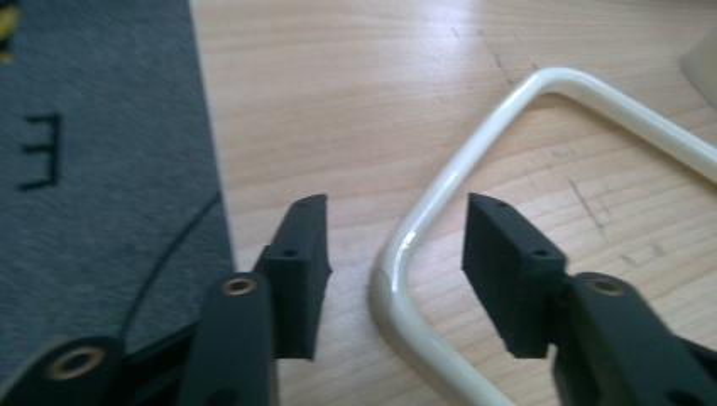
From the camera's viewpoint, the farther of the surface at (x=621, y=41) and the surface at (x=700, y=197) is the surface at (x=621, y=41).
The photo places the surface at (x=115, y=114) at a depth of 0.83 metres.
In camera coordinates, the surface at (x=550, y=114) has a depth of 0.18 metres.
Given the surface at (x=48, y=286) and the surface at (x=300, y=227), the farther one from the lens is the surface at (x=48, y=286).
